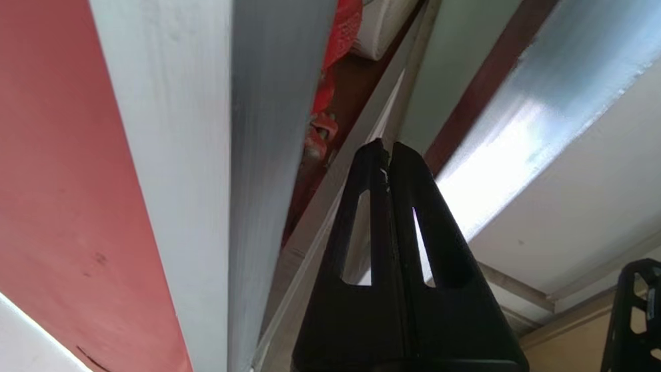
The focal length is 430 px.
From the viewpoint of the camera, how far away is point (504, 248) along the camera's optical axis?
1294 millimetres

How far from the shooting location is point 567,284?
1287 millimetres

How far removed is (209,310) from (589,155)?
101.0cm

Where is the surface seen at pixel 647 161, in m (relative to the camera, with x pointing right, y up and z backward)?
(0.678, 0.053, -0.888)

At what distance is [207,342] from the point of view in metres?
0.185

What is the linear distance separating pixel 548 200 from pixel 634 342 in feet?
2.140

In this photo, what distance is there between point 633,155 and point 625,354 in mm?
581

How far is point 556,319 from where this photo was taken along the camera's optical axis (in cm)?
134.6

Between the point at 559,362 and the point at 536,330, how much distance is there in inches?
4.29

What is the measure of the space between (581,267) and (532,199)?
0.967 feet

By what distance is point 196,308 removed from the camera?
15.9 centimetres

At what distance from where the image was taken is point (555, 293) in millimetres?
1345

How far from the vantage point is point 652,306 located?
500 mm

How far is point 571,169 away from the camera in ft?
3.249

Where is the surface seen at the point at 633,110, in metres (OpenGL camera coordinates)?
(0.603, 0.150, -0.825)

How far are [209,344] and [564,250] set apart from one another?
4.055ft

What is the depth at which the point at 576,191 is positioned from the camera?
102.4 cm

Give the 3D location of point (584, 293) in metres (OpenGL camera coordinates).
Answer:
(0.765, -0.322, -1.268)
